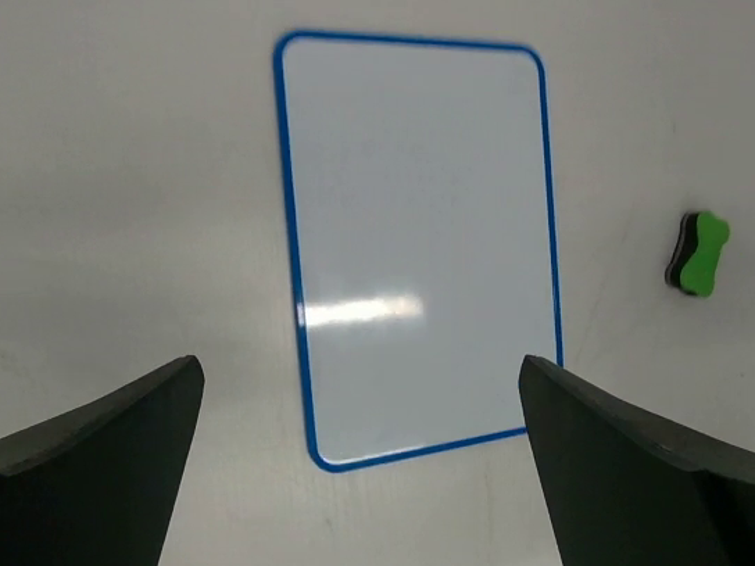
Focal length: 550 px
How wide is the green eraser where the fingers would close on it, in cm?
4.0
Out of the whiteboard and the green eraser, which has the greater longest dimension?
whiteboard
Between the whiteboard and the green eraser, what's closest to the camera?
whiteboard
